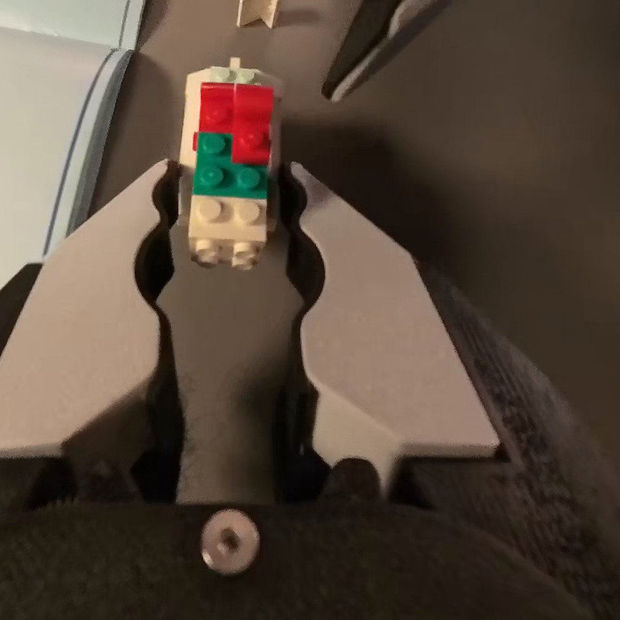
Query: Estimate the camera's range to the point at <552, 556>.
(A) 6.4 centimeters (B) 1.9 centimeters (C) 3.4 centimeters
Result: (A)
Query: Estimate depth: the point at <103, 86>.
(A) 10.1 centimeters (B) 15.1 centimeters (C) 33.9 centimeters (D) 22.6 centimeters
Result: (B)
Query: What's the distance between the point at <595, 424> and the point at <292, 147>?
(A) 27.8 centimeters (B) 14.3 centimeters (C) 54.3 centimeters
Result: (B)
